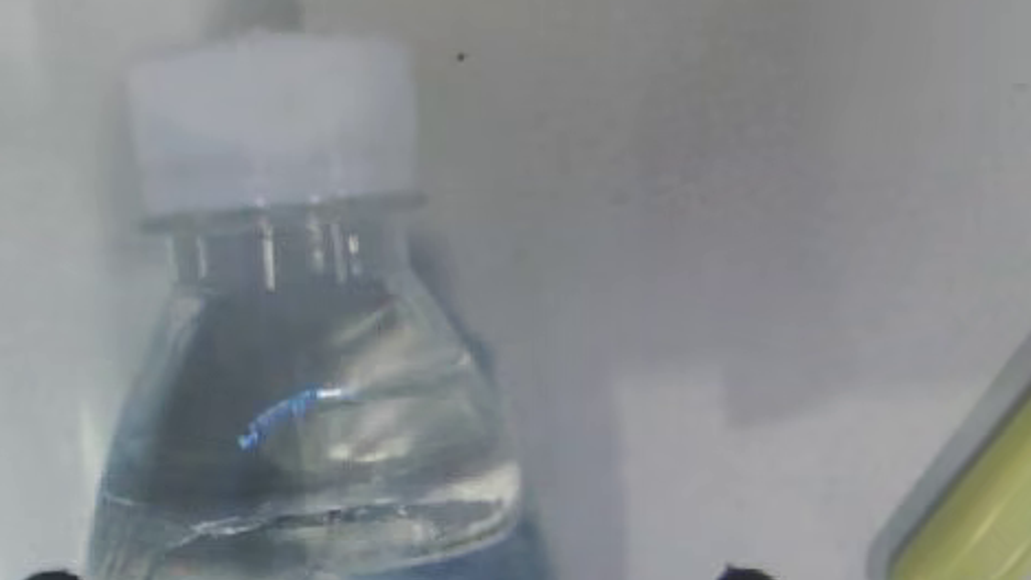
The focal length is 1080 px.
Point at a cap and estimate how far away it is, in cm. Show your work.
Location: (260, 119)
Endpoints: (264, 33), (283, 203)
Apparent size = sqrt((283 - 264)**2 + (203 - 33)**2) = 171 px
Actual size ~ 1.7 cm
Distance = focal length * actual size / apparent size = 1080 * 1.7 / 171 = 10.7 cm
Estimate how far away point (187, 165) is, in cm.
11.4
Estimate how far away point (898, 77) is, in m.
0.15
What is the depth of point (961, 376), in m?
0.16
